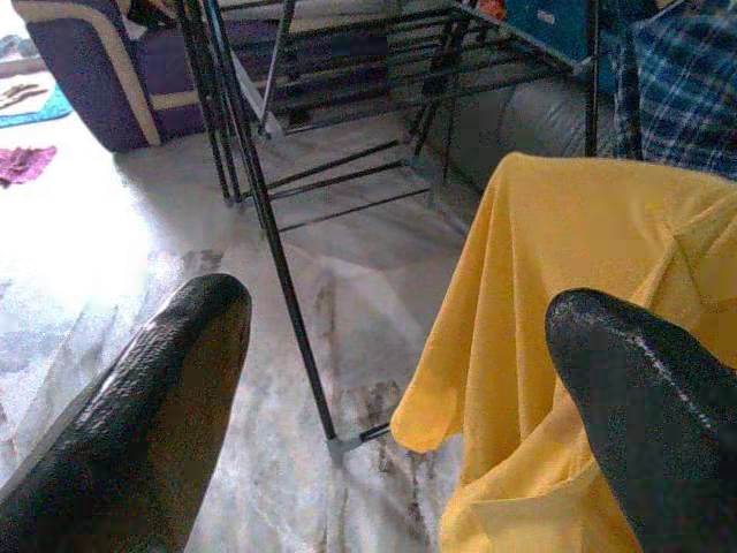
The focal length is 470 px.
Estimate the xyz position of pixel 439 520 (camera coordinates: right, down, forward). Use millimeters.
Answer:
(104, 383, 727)

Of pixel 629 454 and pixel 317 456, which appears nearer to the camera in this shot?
pixel 629 454

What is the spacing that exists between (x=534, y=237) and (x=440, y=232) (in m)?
0.890

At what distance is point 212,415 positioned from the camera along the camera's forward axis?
0.079 m

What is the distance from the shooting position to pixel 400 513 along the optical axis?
73.5 centimetres

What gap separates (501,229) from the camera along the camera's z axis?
1.003 feet

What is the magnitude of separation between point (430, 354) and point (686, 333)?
0.355 meters

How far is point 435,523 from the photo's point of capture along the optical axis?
72.5 centimetres

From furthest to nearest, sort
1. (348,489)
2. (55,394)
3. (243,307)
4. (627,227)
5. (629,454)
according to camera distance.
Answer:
(55,394), (348,489), (627,227), (243,307), (629,454)

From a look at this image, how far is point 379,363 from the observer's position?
0.915 m

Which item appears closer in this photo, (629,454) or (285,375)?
(629,454)

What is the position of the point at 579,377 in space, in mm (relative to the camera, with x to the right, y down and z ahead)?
(39, 19, 87)

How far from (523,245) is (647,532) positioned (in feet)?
0.762

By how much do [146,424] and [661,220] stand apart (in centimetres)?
22.5

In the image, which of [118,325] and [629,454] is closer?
[629,454]

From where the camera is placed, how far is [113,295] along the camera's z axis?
3.462 feet

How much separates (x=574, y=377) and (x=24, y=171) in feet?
5.726

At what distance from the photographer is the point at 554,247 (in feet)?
0.888

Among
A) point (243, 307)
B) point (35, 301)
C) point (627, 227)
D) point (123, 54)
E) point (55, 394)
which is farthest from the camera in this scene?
point (123, 54)

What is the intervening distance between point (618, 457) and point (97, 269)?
125.2cm

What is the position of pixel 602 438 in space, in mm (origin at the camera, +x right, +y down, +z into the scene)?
(40, 29, 81)

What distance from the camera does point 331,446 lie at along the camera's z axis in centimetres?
77.1

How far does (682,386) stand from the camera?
0.063 meters
